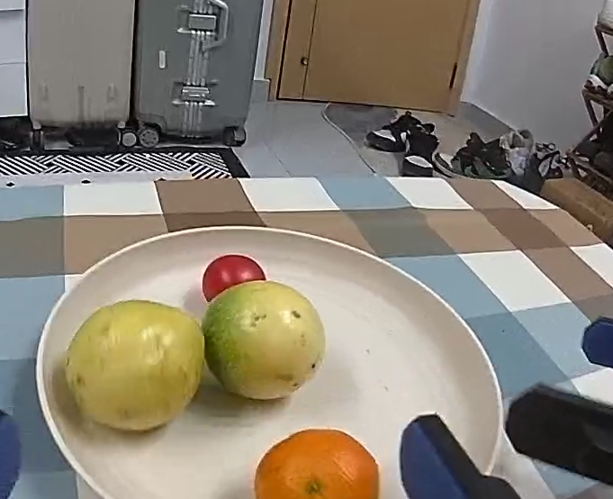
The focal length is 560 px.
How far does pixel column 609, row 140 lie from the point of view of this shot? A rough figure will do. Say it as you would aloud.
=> One hundred eighty-five centimetres.
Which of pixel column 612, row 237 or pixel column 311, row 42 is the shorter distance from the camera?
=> Pixel column 612, row 237.
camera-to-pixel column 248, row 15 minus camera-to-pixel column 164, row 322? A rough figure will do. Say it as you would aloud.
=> One hundred forty-five centimetres.
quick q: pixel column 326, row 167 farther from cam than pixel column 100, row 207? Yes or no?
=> Yes.
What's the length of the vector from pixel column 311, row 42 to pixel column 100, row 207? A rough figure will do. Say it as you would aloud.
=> Two hundred twelve centimetres.
